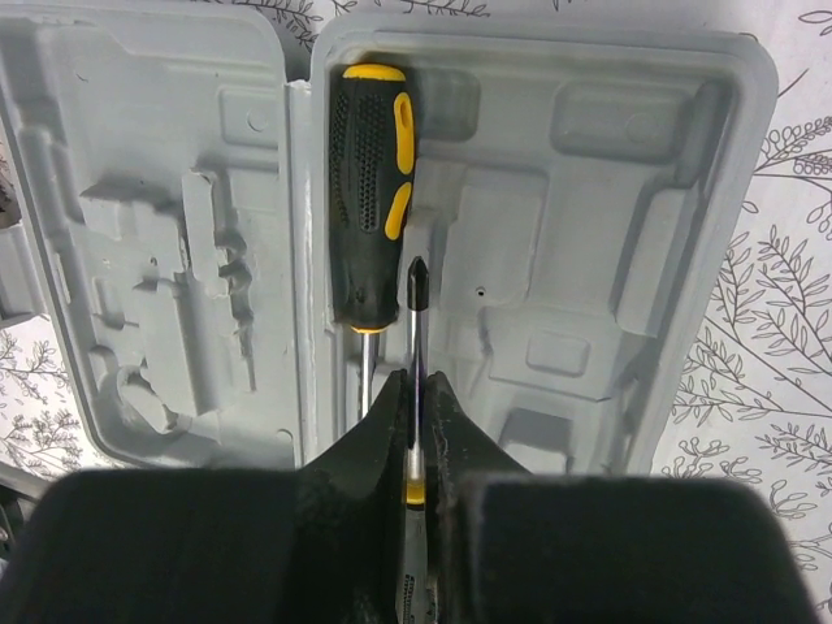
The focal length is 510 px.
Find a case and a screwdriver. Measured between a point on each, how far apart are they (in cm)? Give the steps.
Case: pixel (588, 156), depth: about 14.7 cm
Screwdriver: pixel (371, 120), depth: about 14.2 cm
Gap across the image: about 6.3 cm
Depth gap = 14.7 - 14.2 = 0.5 cm
Distance = sqrt(gap across the image^2 + depth gap^2) = sqrt(6.3^2 + 0.5^2) = 6.3 cm
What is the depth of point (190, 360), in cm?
21.8
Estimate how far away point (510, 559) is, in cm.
3.0
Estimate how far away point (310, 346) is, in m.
0.188
